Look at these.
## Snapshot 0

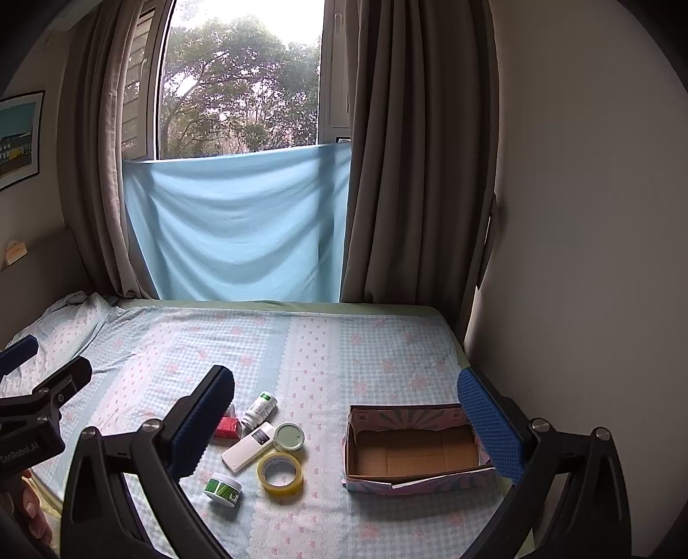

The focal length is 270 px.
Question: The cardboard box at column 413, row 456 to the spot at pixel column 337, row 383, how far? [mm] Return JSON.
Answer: {"estimate_mm": 298}

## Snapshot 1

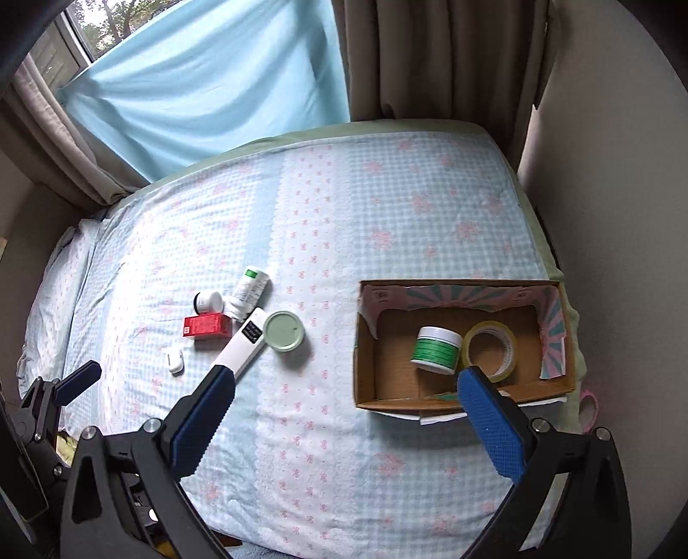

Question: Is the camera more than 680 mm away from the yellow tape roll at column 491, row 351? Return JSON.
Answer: {"estimate": false}

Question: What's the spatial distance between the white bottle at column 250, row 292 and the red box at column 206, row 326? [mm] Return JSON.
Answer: {"estimate_mm": 111}

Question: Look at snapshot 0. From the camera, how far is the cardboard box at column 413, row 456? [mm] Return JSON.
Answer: {"estimate_mm": 509}

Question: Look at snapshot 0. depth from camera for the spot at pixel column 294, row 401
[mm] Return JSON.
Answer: {"estimate_mm": 655}

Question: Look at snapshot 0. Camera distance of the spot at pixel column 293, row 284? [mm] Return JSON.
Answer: {"estimate_mm": 1278}

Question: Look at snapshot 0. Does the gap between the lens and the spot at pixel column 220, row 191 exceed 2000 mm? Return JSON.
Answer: {"estimate": false}

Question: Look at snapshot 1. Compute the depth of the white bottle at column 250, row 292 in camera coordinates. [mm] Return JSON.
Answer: {"estimate_mm": 473}

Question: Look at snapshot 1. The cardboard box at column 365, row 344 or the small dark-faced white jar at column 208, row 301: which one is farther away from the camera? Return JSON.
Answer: {"estimate": "small dark-faced white jar"}

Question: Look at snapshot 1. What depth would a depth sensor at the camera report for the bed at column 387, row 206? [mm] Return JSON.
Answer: {"estimate_mm": 522}

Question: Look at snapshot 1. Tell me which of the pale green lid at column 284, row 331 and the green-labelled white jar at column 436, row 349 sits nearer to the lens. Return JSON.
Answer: {"estimate": "green-labelled white jar"}

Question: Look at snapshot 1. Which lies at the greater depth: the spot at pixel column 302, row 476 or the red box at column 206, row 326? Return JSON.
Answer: {"estimate": "red box at column 206, row 326"}

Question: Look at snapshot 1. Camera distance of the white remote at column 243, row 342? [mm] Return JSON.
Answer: {"estimate_mm": 462}

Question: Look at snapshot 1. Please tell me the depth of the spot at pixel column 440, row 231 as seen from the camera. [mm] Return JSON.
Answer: {"estimate_mm": 480}

